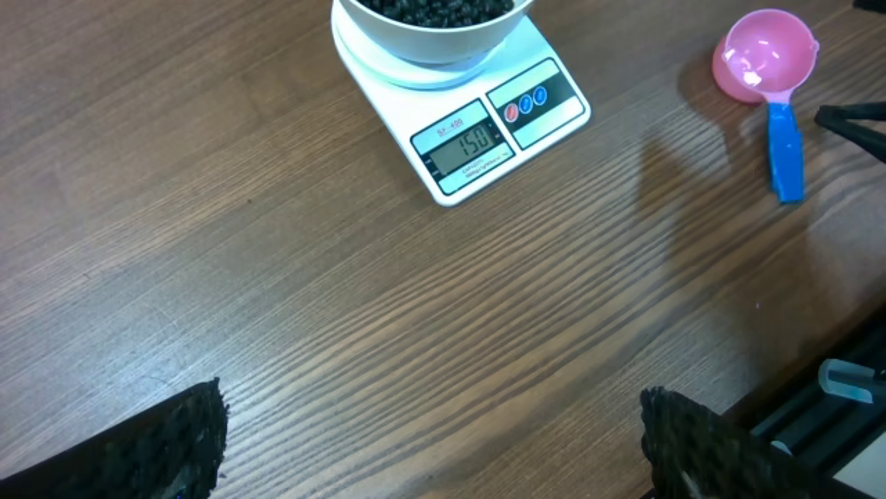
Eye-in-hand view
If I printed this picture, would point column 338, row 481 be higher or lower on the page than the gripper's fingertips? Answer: lower
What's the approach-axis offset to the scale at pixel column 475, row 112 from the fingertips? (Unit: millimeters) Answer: approximately 295 mm
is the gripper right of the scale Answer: no
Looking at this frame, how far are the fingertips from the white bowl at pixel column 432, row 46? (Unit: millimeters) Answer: approximately 260 mm
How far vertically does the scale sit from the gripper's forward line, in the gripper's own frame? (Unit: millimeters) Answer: 14 mm up
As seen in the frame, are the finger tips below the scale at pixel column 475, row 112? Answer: yes
